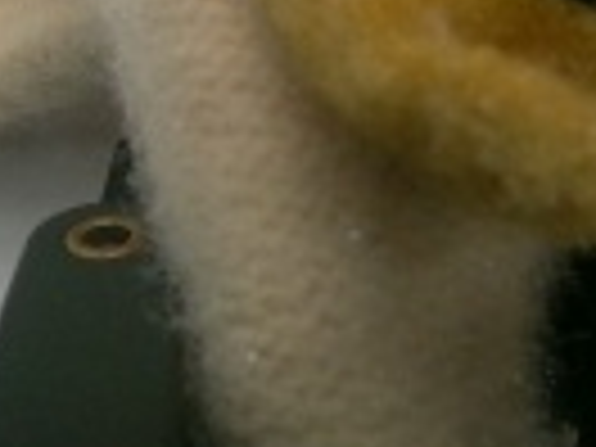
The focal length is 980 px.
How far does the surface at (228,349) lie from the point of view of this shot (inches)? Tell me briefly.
The surface at (228,349) sits about 2.8 inches away.
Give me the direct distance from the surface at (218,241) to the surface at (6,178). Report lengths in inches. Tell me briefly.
They're about 2.6 inches apart.
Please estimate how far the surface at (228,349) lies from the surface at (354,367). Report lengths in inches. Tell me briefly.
Around 0.4 inches.
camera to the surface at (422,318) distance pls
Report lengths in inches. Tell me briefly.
I'd say 2.8 inches.
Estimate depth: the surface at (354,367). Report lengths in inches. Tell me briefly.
Looks like 2.7 inches.
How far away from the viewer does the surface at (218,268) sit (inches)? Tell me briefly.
It's about 2.8 inches away.
